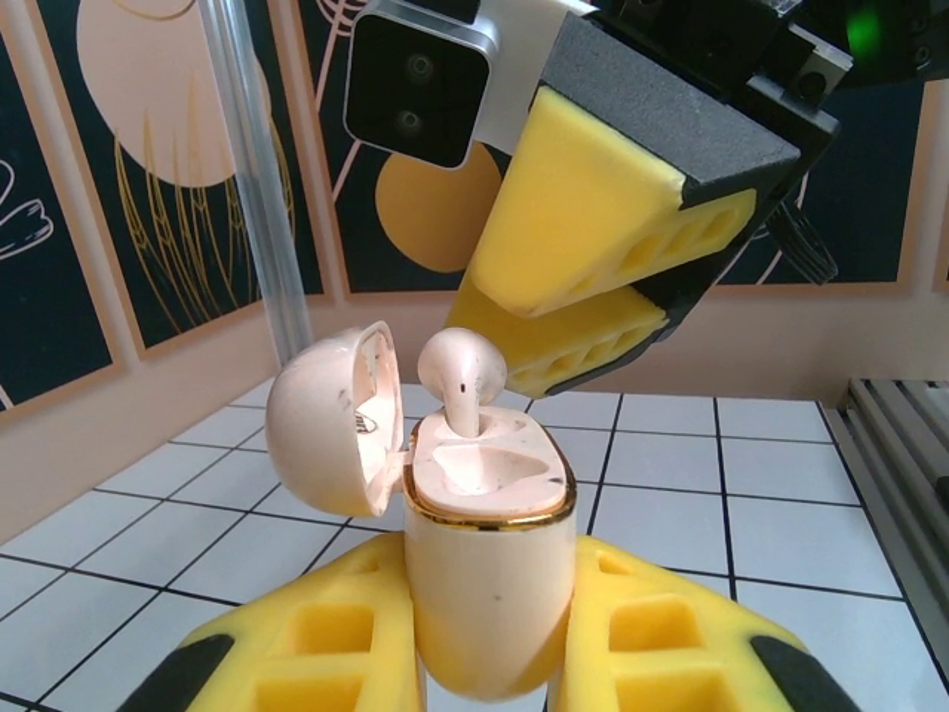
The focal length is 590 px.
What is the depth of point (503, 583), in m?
0.065
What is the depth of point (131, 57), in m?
0.628
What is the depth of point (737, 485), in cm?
49.1
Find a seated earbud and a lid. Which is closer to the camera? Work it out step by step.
Seated earbud: at (463, 370), depth ≈ 8.8 cm
Lid: at (334, 404), depth ≈ 6.8 cm
Compare the depths: 6.8 < 8.8
Closer to the camera: lid
